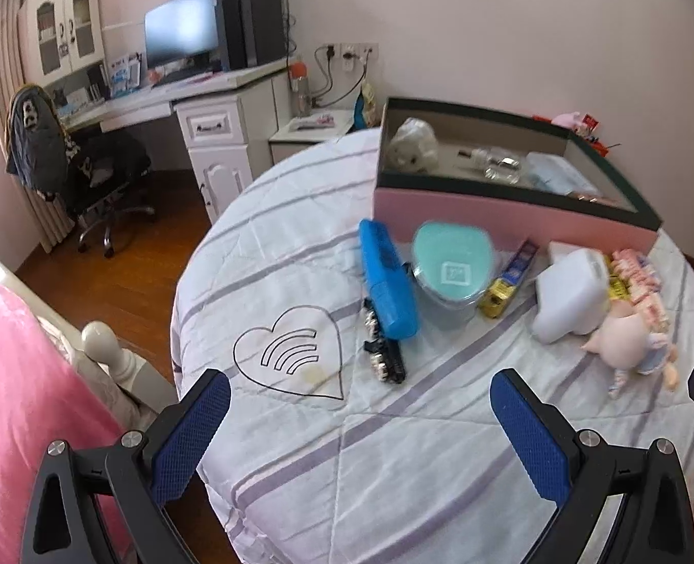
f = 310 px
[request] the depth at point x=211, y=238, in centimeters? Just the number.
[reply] 25.4
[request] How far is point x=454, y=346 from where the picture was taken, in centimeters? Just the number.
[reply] 17.4
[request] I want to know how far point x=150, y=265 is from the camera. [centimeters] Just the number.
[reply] 129.4
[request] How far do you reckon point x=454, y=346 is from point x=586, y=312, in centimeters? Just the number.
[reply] 8.8
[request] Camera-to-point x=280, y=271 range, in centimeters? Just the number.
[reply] 21.9
